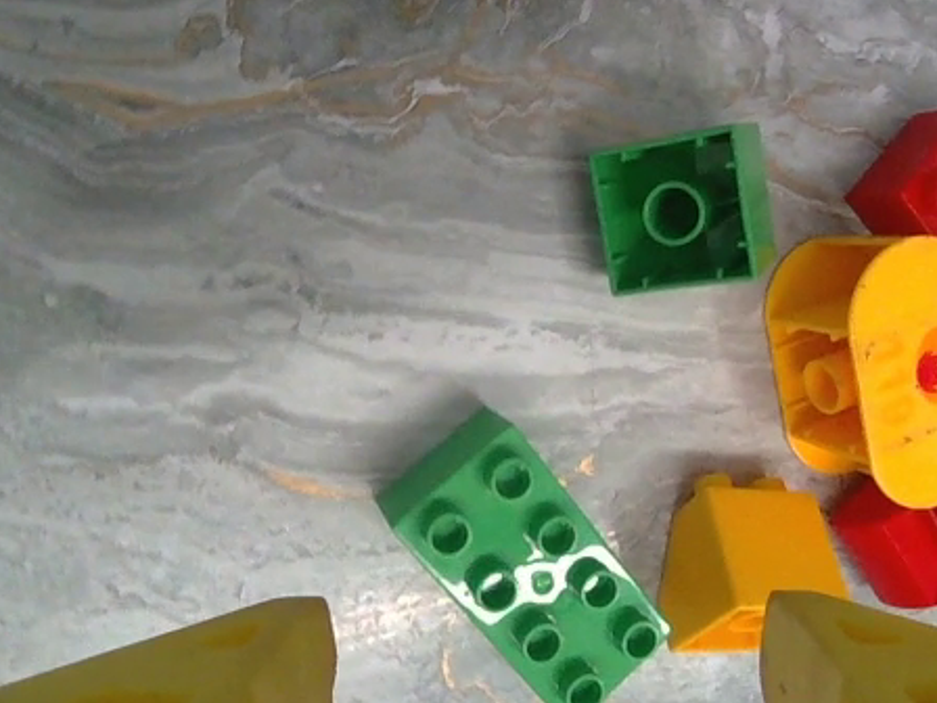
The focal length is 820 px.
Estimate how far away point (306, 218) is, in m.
0.165
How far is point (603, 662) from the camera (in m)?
0.175
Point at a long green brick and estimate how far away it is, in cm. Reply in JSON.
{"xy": [523, 563], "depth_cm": 16.7}
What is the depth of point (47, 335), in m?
0.151
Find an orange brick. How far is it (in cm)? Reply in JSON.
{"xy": [749, 563], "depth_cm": 18.1}
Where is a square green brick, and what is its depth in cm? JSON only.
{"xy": [682, 206], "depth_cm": 17.3}
